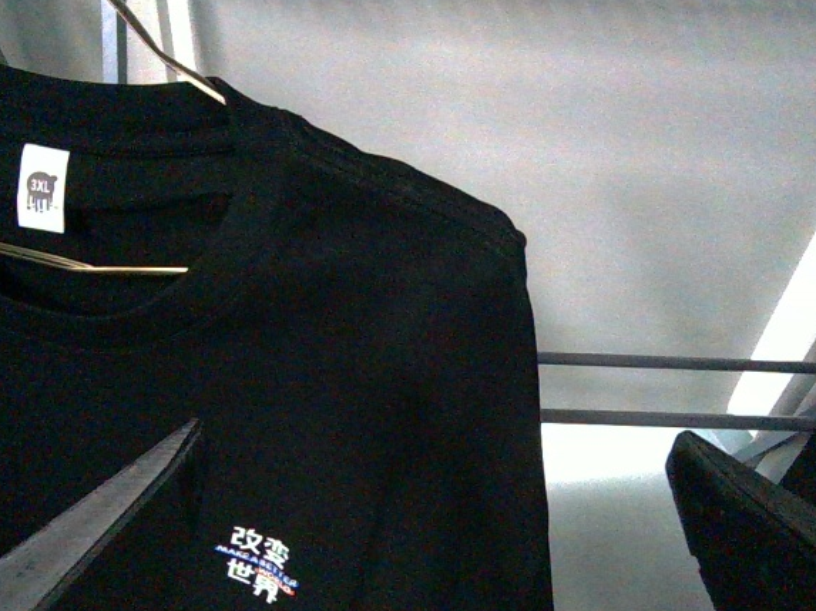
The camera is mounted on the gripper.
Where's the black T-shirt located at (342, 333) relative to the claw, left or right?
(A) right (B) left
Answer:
B
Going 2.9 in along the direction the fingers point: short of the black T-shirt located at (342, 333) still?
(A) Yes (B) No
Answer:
A
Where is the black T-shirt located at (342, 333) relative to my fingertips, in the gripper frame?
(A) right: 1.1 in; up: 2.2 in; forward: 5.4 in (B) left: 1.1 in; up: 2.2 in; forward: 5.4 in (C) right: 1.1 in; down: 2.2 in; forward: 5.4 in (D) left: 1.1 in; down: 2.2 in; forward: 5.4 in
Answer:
D
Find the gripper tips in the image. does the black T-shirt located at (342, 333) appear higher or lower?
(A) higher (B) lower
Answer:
A
